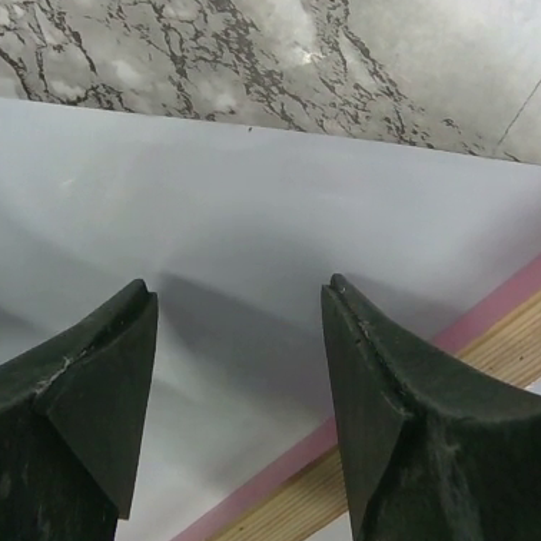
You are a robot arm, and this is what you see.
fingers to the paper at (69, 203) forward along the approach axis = 3.2 cm
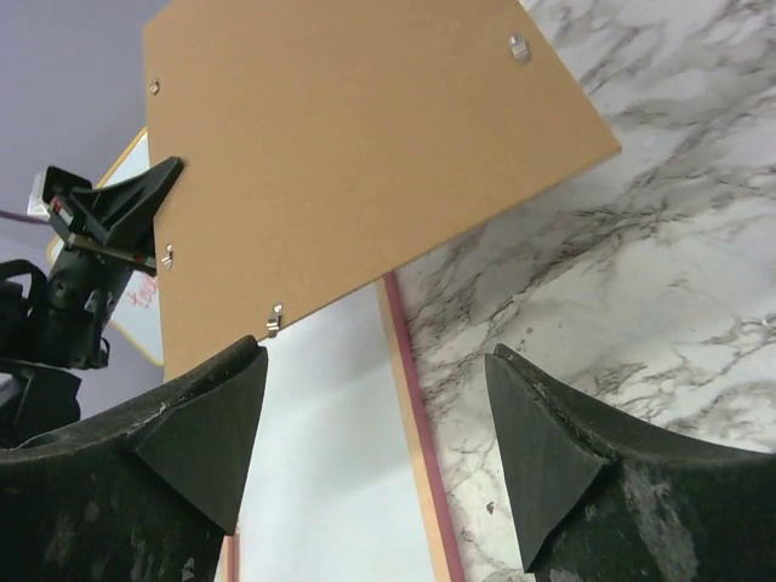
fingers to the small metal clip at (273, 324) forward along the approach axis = 8.9 cm
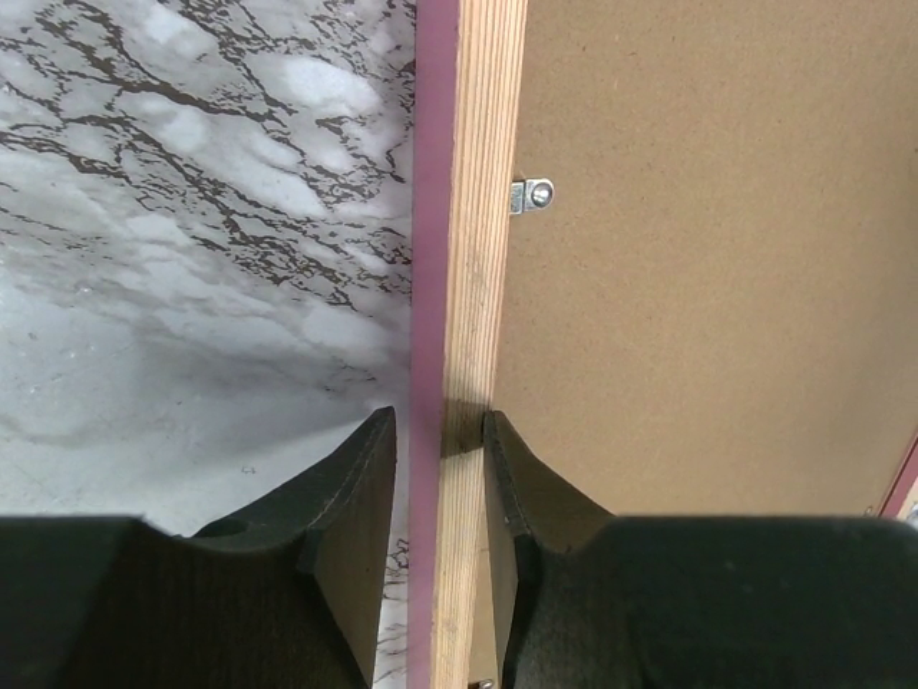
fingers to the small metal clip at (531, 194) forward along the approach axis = 4.0 cm
